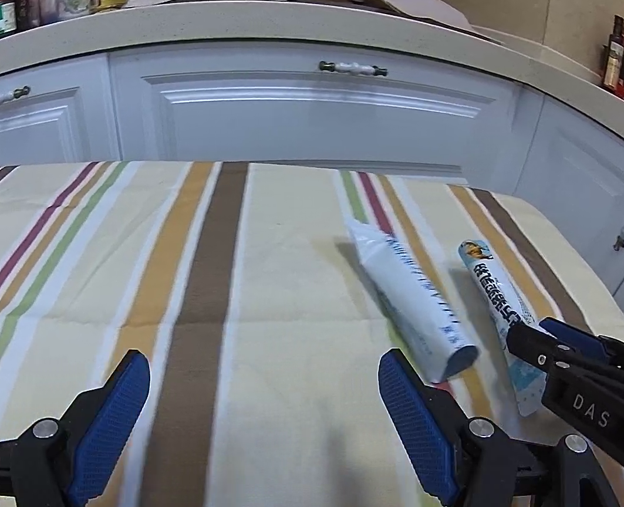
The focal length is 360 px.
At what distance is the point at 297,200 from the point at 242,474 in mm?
236

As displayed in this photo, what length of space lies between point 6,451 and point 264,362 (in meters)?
0.139

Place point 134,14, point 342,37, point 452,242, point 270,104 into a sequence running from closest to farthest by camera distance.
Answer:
point 452,242 → point 134,14 → point 342,37 → point 270,104

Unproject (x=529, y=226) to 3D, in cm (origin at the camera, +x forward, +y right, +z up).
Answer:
(35.0, 24.2, 3.1)

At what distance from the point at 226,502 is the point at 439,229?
27.2cm

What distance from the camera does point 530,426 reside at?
0.164 metres

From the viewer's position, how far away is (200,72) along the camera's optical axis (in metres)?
0.492

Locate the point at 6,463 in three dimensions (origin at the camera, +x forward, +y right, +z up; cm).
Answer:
(5.2, -7.0, -5.1)

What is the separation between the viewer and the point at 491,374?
0.192 meters

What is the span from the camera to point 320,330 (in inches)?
8.17

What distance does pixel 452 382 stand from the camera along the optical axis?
0.186 metres

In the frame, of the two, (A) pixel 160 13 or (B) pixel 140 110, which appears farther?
(B) pixel 140 110

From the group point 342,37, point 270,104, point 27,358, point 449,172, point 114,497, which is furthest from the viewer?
point 449,172

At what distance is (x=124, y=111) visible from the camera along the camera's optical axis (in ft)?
1.627

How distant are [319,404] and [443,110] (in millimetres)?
633

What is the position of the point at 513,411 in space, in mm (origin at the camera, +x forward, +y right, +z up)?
(172, 120, -89)

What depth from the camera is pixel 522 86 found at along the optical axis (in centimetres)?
62.8

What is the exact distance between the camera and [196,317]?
0.664ft

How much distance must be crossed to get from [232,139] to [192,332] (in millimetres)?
449

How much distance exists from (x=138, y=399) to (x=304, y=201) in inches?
9.70

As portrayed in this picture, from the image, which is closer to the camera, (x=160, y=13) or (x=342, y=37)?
(x=160, y=13)

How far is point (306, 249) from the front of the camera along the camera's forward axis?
26.7 cm
